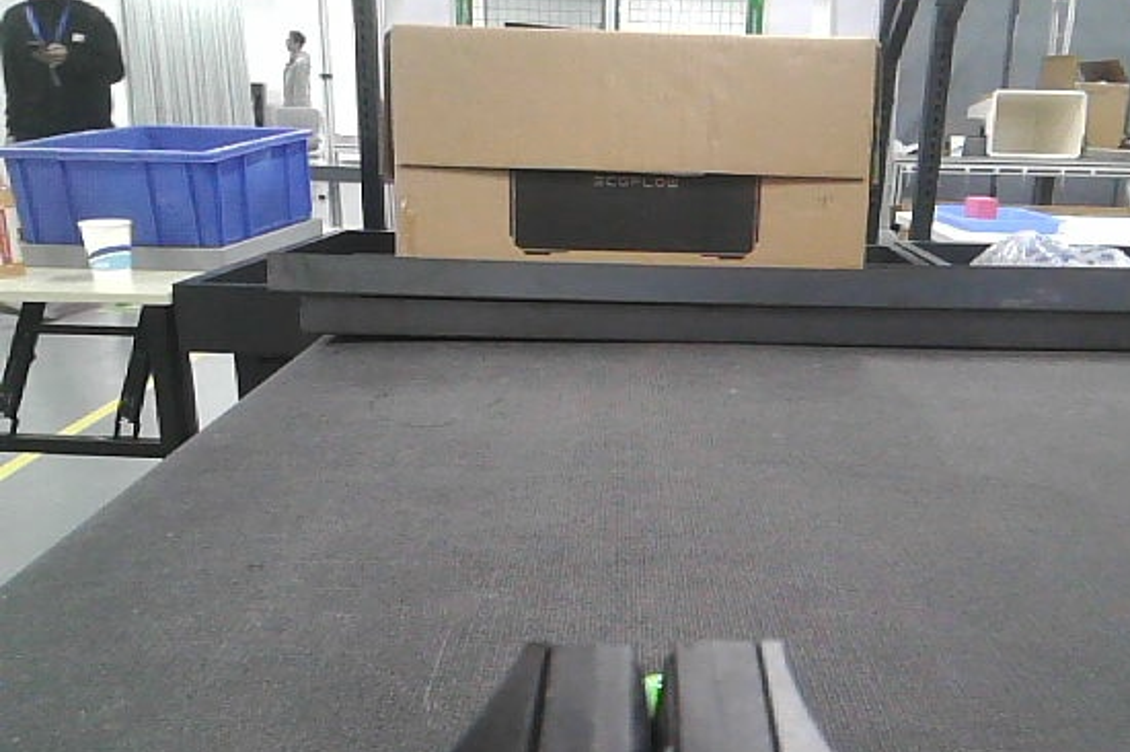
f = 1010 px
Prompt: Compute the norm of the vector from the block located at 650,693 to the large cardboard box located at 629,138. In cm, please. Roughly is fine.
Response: The distance is about 87 cm.

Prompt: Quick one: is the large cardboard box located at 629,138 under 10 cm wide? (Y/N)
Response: N.

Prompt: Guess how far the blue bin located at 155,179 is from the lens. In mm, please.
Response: It's 1395 mm away.

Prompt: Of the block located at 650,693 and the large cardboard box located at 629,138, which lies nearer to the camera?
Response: Should be the block.

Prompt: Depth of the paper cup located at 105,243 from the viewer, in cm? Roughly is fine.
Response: Its depth is about 135 cm.

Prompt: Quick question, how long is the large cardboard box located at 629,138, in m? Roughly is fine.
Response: Estimated 0.43 m.

